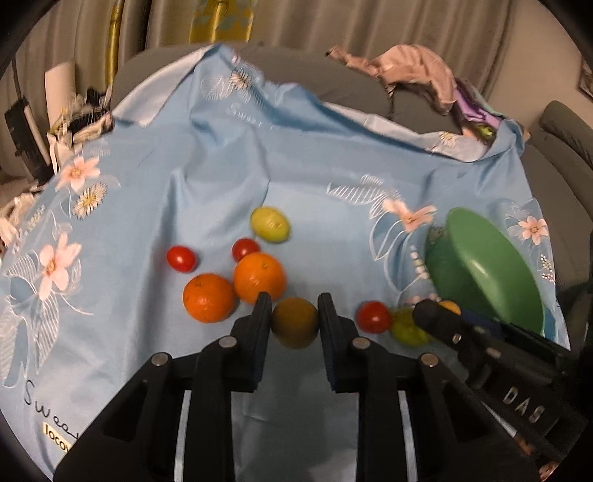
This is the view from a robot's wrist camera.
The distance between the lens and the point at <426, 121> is 50.0 cm.
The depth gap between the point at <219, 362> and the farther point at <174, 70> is 27.7 cm.
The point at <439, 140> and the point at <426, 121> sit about 7.1 cm from each other.
